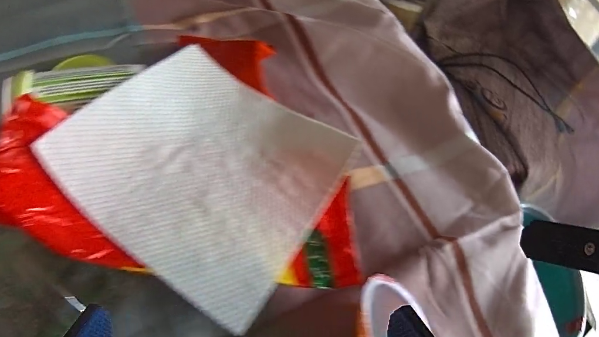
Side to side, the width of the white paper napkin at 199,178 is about 132 mm.
